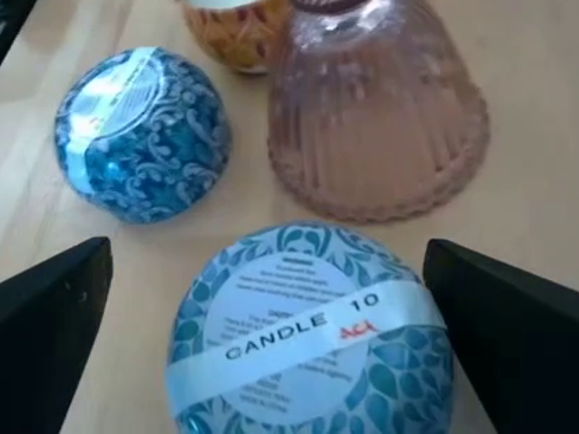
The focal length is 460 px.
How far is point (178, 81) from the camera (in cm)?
14.4
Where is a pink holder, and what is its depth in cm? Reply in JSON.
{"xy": [376, 93], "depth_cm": 11.5}
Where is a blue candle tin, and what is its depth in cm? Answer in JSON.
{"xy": [306, 332], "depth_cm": 8.0}
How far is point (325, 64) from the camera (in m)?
0.113
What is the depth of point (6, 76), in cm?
26.4
